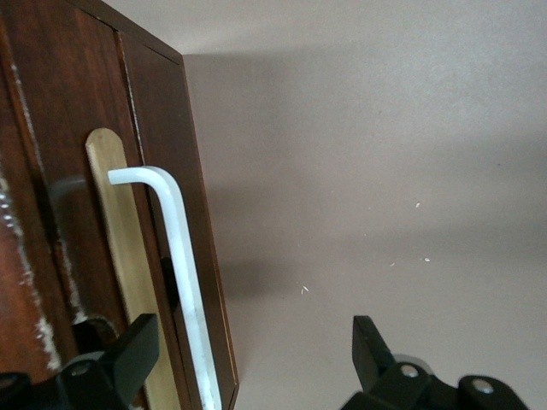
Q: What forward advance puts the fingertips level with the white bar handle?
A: 5 millimeters
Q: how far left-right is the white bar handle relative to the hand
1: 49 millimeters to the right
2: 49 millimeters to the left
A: 2: 49 millimeters to the left
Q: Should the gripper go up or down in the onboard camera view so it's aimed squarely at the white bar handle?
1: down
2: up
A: 2: up
